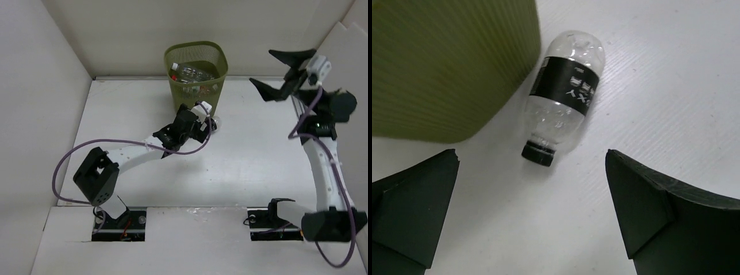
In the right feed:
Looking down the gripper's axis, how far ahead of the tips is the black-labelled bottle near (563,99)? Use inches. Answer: 3.0 inches
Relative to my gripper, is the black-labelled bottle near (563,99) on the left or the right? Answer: right
